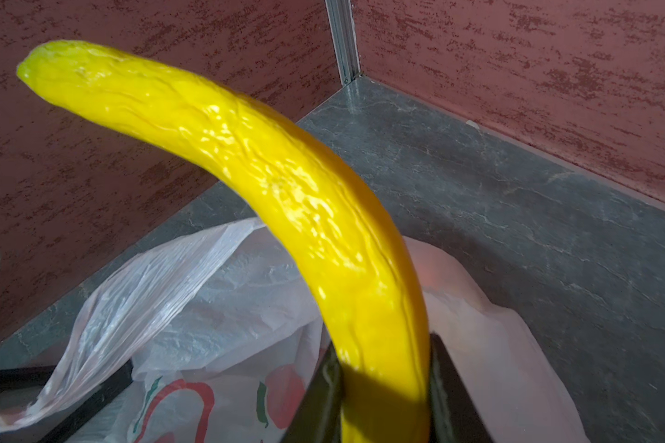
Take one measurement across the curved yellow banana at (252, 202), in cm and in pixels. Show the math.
Real span ≈ 13.3 cm
Edge pixels: (126, 53), (427, 409)
Span in pixels = √((427 - 126)² + (409 - 53)²) = 466 px
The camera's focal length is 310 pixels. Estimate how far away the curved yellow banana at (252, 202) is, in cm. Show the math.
Depth = focal length · real span / span in pixels = 310 · 13.3 / 466 = 8.8 cm
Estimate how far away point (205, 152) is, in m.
0.088
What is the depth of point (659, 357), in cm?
30.6
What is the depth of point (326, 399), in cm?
7.5
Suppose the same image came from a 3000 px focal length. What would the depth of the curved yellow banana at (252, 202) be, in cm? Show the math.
Depth = focal length · real span / span in pixels = 3000 · 13.3 / 466 = 85.6 cm
